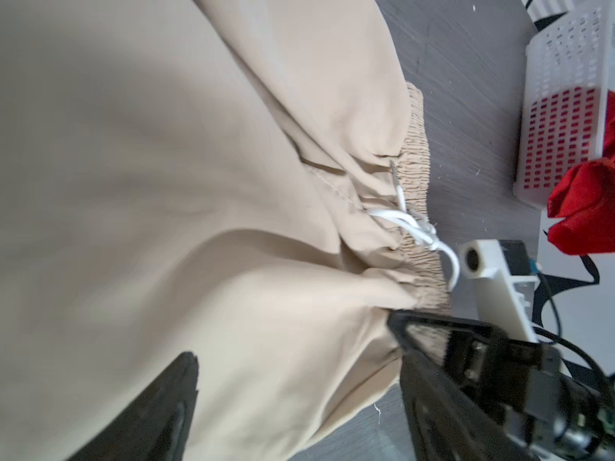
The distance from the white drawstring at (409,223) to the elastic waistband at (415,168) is 67 mm.
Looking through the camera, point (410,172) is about 252 mm away.
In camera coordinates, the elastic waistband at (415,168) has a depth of 257 mm.
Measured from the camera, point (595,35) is 383 mm away.
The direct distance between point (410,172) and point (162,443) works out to 252 mm.
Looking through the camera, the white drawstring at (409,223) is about 221 mm away.
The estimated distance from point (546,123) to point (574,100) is 39 mm.
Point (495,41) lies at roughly 398 mm from the camera.
